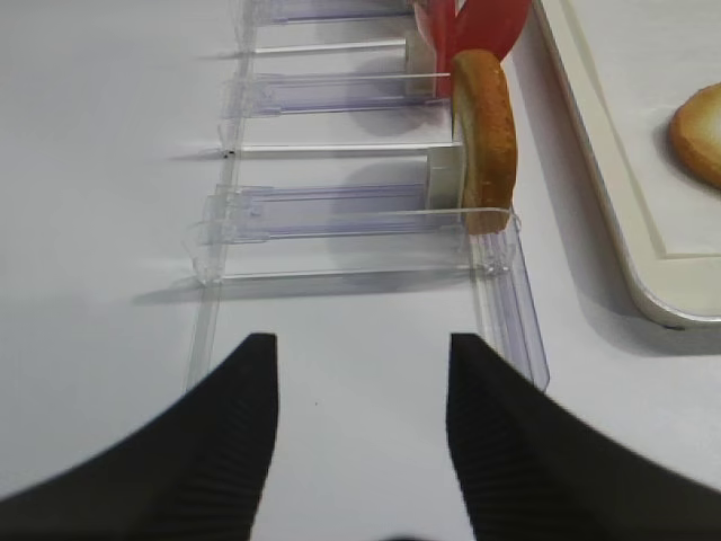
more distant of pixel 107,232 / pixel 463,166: pixel 107,232
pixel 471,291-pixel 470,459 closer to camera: pixel 470,459
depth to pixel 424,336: 11.9 inches
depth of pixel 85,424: 11.2 inches
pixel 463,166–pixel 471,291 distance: 2.8 inches
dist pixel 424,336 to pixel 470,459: 8.0 inches
